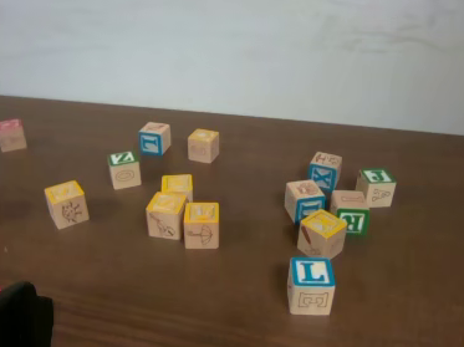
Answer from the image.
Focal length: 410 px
How far forward until the jaws are level with the plain wooden block located at (202, 212) in centimeters? Return JSON.
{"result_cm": 24.1}
sideways offset the plain wooden block located at (202, 212) vs gripper
Answer in centimeters. Return JSON. Positive means left.
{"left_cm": 3.5}
